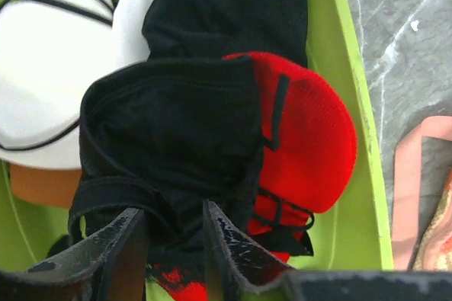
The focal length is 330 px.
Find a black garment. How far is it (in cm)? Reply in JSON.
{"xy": [211, 20], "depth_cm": 22.8}
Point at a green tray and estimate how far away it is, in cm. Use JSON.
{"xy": [16, 228], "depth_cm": 25.6}
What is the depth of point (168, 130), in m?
0.182
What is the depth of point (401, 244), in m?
0.297
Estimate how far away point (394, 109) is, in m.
0.300
